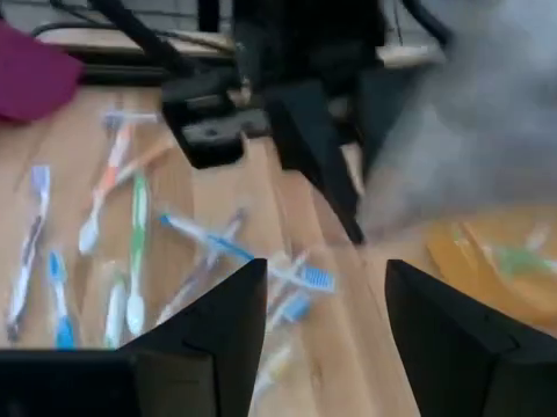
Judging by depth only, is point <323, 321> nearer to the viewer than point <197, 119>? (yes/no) No
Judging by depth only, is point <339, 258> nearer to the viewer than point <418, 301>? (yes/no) No
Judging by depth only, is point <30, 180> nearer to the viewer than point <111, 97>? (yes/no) Yes
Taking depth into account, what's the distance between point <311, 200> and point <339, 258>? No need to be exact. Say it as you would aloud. Eight centimetres
